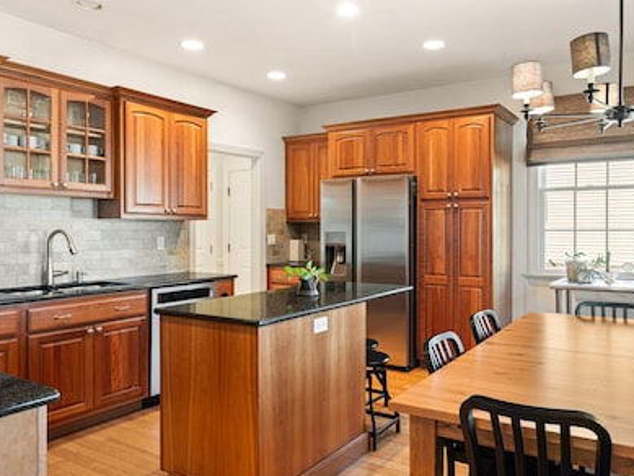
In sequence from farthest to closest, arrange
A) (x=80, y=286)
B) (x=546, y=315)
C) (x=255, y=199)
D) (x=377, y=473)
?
(x=255, y=199) → (x=80, y=286) → (x=546, y=315) → (x=377, y=473)

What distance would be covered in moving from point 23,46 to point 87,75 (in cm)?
48

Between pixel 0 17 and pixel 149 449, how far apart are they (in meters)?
3.08

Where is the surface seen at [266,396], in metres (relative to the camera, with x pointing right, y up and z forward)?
(-0.23, -0.73, 2.46)

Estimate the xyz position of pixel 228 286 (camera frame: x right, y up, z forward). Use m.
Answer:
(-0.76, -0.42, 4.73)

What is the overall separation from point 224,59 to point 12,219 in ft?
7.09

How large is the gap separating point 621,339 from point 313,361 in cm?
161

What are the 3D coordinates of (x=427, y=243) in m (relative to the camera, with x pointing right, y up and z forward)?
(1.06, -0.06, 5.10)

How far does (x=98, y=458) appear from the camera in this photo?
322 cm

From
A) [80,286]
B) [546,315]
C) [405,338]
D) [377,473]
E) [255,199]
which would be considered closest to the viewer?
[377,473]

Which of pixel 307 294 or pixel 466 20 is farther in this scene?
pixel 466 20

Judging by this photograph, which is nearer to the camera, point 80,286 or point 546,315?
point 546,315

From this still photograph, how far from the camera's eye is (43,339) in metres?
3.43

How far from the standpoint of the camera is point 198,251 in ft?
21.4

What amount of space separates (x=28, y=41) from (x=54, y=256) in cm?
154

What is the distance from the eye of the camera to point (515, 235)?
520cm

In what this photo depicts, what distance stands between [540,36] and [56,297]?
394cm

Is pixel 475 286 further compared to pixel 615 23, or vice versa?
pixel 475 286

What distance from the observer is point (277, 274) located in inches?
235

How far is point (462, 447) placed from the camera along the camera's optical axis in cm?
204

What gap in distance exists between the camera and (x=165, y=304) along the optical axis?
4.23 m

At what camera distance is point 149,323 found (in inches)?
161

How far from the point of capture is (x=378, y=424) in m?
3.61
